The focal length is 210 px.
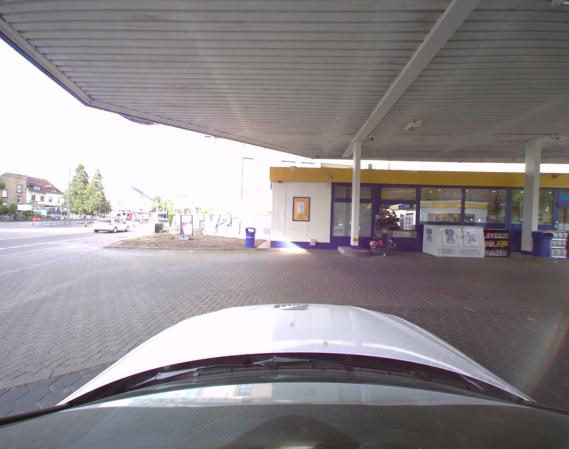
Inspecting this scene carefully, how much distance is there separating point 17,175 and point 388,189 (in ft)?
312

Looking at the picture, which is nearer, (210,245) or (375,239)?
(375,239)

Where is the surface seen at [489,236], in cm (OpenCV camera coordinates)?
(814, 51, 862)

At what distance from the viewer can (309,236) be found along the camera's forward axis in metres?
9.34

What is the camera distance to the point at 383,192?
10652 mm

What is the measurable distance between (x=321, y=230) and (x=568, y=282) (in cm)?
699

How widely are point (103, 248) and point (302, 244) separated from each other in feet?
34.6

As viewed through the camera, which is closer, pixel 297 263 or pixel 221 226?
pixel 297 263

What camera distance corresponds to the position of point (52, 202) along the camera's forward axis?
68.7 metres

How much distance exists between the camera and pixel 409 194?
39.6 ft

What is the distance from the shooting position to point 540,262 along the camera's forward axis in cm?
750

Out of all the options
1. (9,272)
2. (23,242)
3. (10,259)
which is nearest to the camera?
(9,272)

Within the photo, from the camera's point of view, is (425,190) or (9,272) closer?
(9,272)

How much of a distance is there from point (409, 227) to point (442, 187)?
221cm

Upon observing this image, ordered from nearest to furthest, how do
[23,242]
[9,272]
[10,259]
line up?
[9,272] < [10,259] < [23,242]

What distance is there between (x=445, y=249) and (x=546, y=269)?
2536 mm

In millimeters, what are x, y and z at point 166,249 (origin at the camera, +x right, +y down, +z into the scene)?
(-5674, 1211, 9863)

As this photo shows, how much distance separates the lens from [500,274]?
6.01m

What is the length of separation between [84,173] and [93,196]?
860cm

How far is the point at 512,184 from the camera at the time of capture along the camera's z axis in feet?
29.4

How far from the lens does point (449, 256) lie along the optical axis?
823 centimetres

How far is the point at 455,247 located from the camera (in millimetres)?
8243

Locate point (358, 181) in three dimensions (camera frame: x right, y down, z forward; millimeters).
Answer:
(2752, -1606, 8348)
